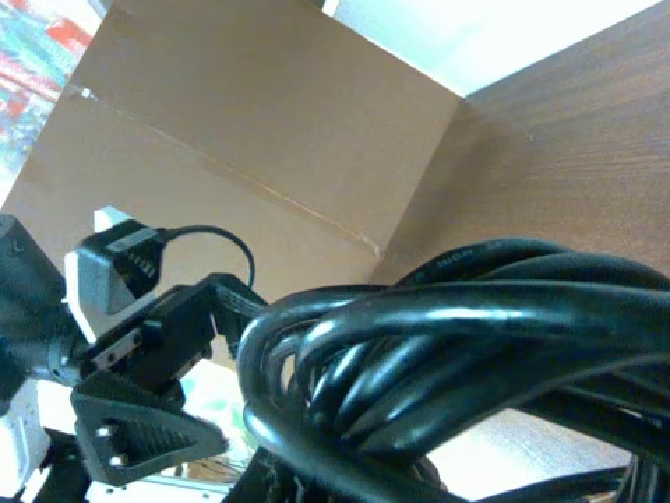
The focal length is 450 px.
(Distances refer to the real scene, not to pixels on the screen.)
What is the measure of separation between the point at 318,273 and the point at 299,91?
407 mm

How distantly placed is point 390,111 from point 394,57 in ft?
0.389

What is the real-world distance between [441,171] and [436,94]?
0.671ft

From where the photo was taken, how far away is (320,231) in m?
1.035

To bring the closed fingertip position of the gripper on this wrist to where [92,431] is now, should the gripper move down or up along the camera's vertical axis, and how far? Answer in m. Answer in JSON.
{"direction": "down", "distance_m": 0.057}

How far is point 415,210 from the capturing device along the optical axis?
1.002m

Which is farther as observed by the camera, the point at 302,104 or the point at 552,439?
the point at 302,104

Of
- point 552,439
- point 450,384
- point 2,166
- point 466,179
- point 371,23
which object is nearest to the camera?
point 450,384

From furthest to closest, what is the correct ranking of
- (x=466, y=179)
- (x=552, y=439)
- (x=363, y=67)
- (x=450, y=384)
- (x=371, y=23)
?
(x=363, y=67) > (x=371, y=23) > (x=466, y=179) > (x=552, y=439) > (x=450, y=384)

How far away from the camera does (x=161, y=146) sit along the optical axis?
0.976 meters

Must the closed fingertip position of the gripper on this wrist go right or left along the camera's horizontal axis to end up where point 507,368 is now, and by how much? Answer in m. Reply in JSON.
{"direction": "right", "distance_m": 0.024}

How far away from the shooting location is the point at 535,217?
589 mm

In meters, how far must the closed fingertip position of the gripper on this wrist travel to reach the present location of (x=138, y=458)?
0.195

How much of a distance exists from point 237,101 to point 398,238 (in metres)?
0.462

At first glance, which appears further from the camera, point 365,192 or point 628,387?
point 365,192

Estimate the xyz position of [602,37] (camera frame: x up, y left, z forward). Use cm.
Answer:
(30.8, -38.5, 63.8)

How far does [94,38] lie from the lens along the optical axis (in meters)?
0.951

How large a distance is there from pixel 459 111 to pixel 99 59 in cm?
78.7

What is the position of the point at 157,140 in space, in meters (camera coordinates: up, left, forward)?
(0.238, 0.381, 0.974)

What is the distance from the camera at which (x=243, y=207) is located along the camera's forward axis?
39.69 inches

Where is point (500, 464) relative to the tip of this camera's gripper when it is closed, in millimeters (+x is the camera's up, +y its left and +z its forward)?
(-179, -165, 354)

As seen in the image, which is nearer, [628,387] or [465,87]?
[628,387]

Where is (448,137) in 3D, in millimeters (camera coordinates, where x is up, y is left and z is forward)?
(256, -257, 1013)

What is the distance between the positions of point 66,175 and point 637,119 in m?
1.018

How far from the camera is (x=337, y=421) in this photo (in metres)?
0.076

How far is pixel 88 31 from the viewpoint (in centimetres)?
252.7

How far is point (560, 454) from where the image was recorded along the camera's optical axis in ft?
1.289
